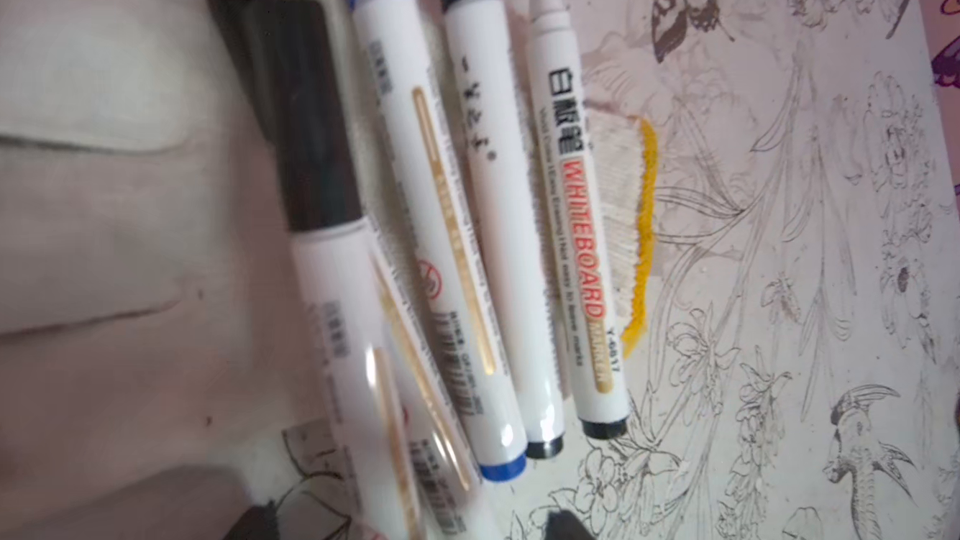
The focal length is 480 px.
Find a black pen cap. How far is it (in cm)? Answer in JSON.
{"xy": [285, 24], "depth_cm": 8.2}
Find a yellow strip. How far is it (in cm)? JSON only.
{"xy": [635, 327], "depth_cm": 15.7}
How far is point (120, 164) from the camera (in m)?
0.083
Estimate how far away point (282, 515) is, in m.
0.102
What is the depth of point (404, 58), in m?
0.098
